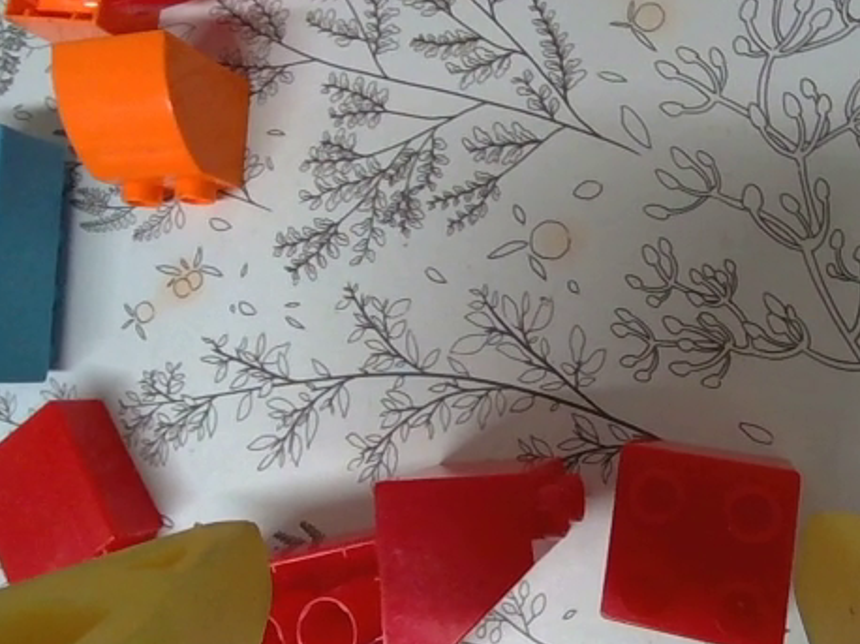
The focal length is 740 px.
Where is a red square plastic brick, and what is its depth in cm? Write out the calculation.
Location: (699, 564)
Endpoints: (690, 636), (713, 452)
Apparent span = √((713 - 690)² + (636 - 452)²) = 185 px
True span ≈ 3.2 cm
Depth = focal length · true span / apparent span = 740 · 3.2 / 185 = 12.8 cm
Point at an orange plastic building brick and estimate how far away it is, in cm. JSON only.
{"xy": [153, 113], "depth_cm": 16.3}
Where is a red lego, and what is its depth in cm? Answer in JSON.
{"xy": [61, 498], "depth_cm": 16.9}
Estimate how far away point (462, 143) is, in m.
0.172
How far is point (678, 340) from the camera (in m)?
0.153
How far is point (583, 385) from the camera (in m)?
0.157
